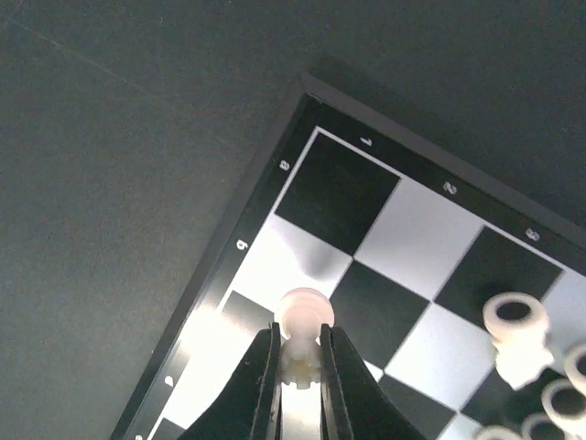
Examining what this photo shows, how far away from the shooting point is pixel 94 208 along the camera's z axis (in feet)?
0.482

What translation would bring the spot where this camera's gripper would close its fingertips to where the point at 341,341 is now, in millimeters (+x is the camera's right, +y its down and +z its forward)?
(9, -7, -16)

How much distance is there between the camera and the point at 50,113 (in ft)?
0.464

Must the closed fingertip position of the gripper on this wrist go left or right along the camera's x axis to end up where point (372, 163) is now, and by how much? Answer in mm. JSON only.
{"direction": "right", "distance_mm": 24}

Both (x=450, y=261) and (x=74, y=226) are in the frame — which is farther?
(x=74, y=226)

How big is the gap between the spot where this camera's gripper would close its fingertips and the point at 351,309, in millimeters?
37

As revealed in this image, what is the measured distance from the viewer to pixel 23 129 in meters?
0.144

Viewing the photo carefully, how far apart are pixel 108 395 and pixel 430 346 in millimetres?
143

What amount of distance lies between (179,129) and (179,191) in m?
0.024

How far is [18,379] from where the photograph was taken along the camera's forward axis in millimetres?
166

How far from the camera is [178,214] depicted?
144 millimetres

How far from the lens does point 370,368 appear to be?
13.0 cm

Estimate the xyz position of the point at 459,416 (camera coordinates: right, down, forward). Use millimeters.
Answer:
(63, 72, 130)

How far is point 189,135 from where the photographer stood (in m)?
0.138

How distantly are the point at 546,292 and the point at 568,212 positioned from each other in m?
0.032

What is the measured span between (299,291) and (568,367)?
10.1cm

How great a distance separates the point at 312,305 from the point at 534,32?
0.118 metres

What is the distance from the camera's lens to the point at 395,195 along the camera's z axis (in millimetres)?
119

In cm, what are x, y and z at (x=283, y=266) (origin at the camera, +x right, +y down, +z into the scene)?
(-0.2, 1.6, 12.6)

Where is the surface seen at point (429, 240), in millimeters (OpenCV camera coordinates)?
(47, 7, 120)

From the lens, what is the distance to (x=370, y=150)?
0.117m

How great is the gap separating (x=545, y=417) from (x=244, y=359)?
0.120 m

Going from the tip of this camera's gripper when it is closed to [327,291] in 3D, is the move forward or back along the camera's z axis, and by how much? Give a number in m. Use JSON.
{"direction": "forward", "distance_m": 0.031}

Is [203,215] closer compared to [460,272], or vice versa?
[460,272]

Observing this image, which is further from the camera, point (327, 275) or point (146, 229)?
point (146, 229)
